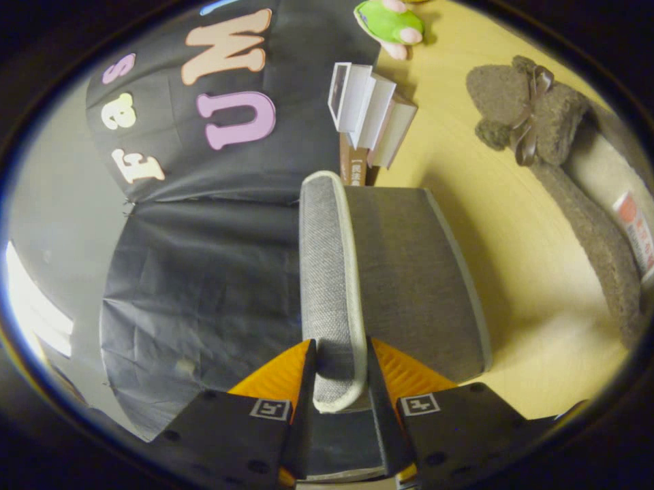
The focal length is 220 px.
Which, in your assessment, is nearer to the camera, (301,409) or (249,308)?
(301,409)

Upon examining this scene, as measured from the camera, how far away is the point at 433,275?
7.28 inches

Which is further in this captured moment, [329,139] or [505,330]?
[329,139]

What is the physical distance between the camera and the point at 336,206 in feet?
0.586

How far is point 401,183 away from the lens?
37.6 centimetres

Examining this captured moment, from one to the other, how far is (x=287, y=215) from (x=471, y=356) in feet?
3.225

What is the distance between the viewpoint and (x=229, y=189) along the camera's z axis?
1046 millimetres

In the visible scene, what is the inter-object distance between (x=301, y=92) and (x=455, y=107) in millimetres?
643

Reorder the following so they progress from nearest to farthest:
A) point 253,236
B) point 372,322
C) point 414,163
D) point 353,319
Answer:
point 353,319 → point 372,322 → point 414,163 → point 253,236

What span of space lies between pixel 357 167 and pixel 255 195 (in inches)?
29.28

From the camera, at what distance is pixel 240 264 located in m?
0.901

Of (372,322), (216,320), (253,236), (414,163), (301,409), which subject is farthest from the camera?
(253,236)

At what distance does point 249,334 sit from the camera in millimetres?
744

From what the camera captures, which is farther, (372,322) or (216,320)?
(216,320)

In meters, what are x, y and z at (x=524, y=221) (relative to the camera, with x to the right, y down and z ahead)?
(0.173, -0.027, 0.138)

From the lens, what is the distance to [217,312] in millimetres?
778

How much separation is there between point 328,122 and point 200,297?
949 mm

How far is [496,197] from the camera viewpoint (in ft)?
0.564

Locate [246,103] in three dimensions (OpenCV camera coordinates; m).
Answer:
(-0.310, -0.609, 0.630)

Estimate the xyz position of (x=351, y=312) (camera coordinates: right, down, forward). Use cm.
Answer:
(1.5, 4.8, 13.2)

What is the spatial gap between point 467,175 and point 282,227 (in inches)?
34.66

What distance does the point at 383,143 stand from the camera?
1.163 feet

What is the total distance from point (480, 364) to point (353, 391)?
0.128 metres
